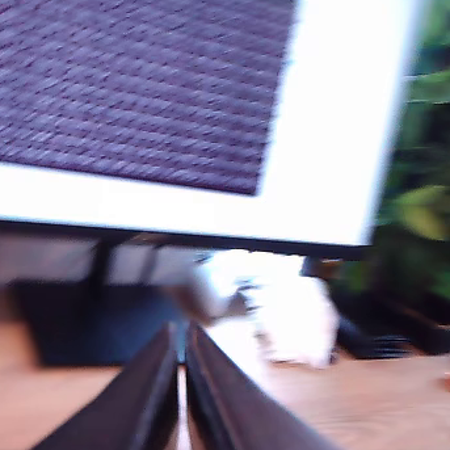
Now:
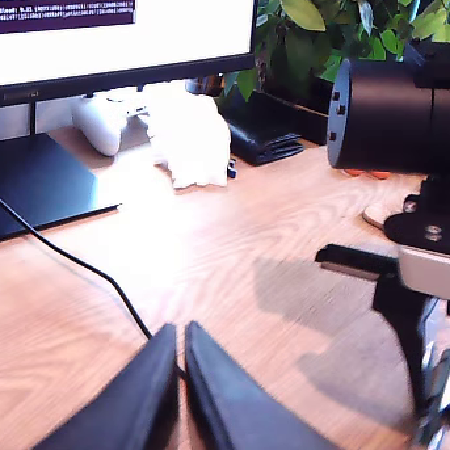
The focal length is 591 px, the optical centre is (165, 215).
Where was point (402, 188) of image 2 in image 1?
out of view
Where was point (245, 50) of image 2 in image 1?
[363, 243]
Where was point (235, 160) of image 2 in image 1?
[338, 348]
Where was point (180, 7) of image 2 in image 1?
[304, 193]
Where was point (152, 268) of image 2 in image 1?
hidden
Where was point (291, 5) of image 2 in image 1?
[412, 213]
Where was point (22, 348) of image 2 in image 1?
out of view
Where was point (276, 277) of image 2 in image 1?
out of view
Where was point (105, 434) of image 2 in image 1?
on the gripper
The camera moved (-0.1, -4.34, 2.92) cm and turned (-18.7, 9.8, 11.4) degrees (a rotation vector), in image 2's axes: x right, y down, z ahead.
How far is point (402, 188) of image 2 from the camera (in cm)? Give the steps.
In image 1: out of view, so can't triangulate
Estimated depth ~ 68.7 cm
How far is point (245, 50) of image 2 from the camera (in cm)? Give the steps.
In image 1: (363, 243)
Lens distortion: small
Without the rotation = (363, 243) rotated by (18.7, -9.8, -11.4) degrees = (244, 19)
Shift in y = 19 - 50 = -31 px
Pixels from centre = 19 - 215 = -196 px
Depth = (focal length * move down - pixels from centre * move ahead) / shift = (591 * (-4.34) - (-196) * 2.92) / (-31) = (-2564.94 - (-572.32)) / (-31) = -1992.62 / (-31) = 64.3 cm
